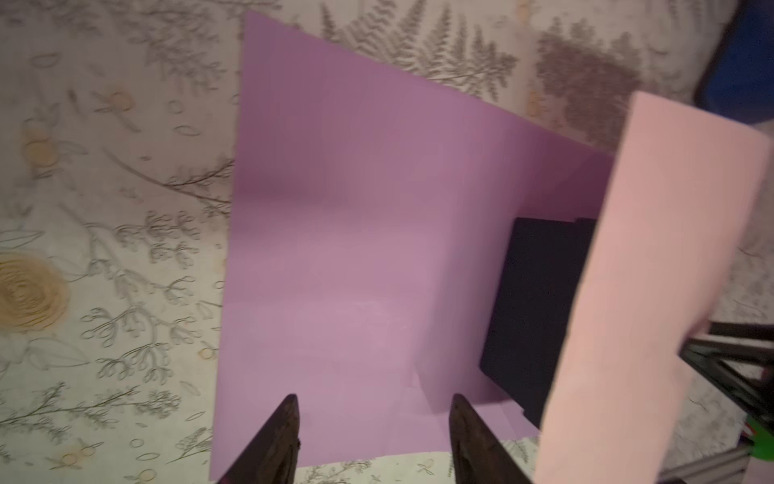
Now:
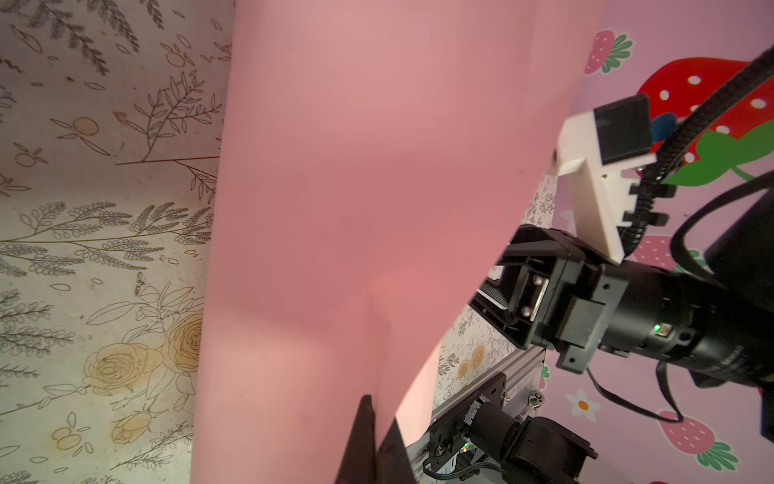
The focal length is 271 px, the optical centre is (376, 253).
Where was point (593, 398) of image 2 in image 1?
out of view
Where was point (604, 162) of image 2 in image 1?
moved
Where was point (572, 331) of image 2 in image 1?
moved
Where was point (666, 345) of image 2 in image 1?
moved
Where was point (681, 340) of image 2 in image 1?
moved
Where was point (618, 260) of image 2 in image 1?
moved
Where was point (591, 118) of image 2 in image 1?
moved
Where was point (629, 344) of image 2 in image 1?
moved
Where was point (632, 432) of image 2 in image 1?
out of view
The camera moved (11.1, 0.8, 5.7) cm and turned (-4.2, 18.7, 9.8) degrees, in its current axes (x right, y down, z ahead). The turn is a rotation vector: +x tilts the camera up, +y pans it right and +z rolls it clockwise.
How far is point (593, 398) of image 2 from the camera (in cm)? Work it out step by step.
Match in image 1: out of view, so can't triangulate
Depth ≈ 57.7 cm
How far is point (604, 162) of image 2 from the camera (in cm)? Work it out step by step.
Match in image 1: it moved, so can't triangulate
Depth ≈ 15.8 cm
